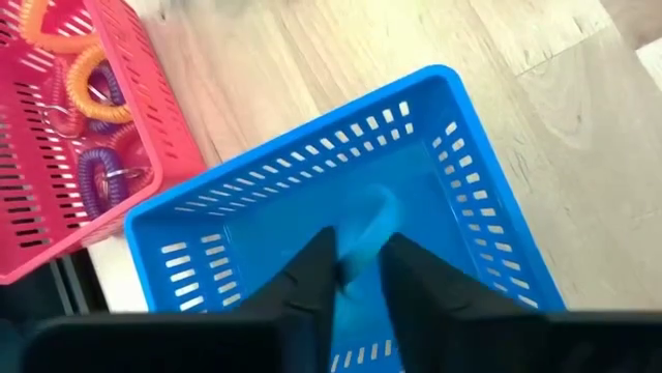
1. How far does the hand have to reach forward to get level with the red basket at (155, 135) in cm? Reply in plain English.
Around 5.8 cm to go.
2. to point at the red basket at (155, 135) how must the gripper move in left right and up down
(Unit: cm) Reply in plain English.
Correction is 9.2 cm left and 2.2 cm up.
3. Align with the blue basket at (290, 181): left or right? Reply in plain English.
Left, that's it.
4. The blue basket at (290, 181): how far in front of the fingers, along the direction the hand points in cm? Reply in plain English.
Something like 6.5 cm.
